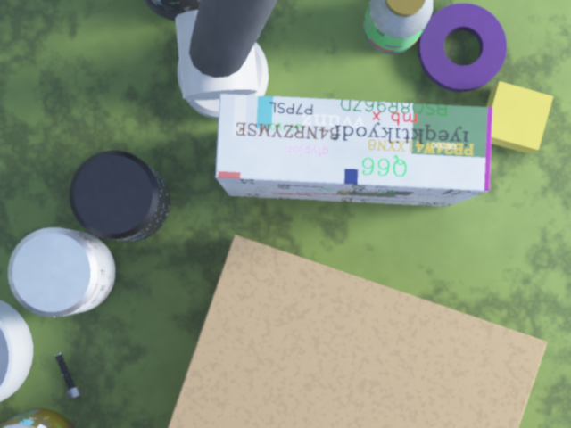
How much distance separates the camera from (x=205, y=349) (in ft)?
3.656

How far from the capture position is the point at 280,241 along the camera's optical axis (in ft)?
3.960

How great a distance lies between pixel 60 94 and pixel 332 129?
0.336 meters

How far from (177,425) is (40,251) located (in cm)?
16.8

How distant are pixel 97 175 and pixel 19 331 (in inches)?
6.27

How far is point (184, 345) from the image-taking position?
1204 mm

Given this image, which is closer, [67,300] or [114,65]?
[67,300]

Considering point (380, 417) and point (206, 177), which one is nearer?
point (380, 417)

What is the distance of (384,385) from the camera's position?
1.113m

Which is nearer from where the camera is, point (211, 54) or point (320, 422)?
point (211, 54)

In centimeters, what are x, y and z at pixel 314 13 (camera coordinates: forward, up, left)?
(121.4, 16.5, -2.4)

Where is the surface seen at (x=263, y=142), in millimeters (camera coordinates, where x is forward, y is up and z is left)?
(957, 47, 14)

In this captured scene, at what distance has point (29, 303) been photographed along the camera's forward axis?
108.3cm

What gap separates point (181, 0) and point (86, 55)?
0.428 feet

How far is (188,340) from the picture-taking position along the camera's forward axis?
1204mm

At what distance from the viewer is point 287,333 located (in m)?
1.115

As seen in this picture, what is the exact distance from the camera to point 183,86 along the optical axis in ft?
3.529
